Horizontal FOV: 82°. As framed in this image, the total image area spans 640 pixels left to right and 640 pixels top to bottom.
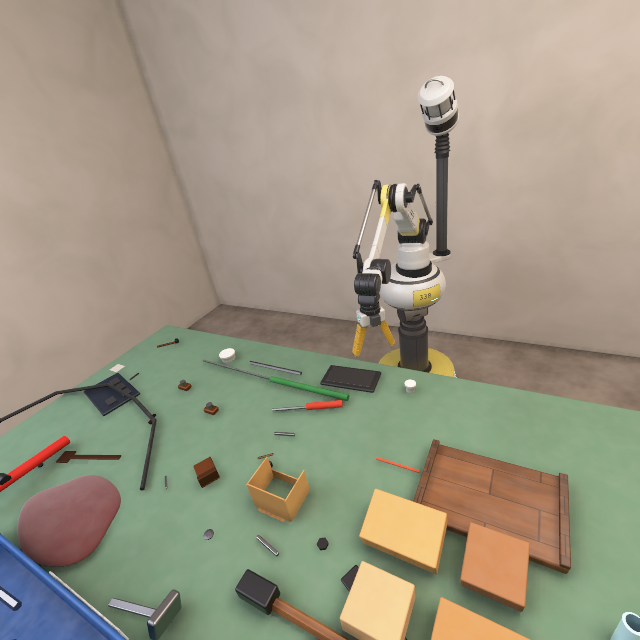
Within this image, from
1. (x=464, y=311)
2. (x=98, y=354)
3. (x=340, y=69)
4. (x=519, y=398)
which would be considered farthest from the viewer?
(x=98, y=354)

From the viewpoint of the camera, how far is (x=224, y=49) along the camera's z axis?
2.535 meters

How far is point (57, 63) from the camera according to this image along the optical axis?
242.8 centimetres

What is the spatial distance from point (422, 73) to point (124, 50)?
2.288 m

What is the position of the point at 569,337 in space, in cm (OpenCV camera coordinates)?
(166.3, 11.7, 244.5)

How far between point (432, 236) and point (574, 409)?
1.618 metres

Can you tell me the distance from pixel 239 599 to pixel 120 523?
1.486 ft

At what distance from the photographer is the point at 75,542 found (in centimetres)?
101.0

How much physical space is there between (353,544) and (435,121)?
5.119ft

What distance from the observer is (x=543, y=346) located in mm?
2565

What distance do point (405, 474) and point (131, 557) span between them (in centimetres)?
77.2

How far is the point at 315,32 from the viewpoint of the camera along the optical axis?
222.1cm

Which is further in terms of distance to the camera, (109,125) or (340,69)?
(109,125)

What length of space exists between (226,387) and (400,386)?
0.711 metres

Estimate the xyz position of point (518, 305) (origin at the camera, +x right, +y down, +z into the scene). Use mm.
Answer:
(1350, -99, 2494)

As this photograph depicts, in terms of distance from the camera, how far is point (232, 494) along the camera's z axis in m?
1.088

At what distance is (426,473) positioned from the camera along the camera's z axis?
100.5cm

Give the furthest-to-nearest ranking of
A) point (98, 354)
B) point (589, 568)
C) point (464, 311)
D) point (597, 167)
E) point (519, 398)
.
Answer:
point (98, 354), point (464, 311), point (597, 167), point (519, 398), point (589, 568)

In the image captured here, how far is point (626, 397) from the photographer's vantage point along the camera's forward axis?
207.6 cm

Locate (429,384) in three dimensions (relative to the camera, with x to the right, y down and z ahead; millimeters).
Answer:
(405, 238, 1355)

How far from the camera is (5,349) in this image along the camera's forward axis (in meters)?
2.362

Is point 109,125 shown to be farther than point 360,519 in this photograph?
Yes

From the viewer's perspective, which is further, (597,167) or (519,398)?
(597,167)
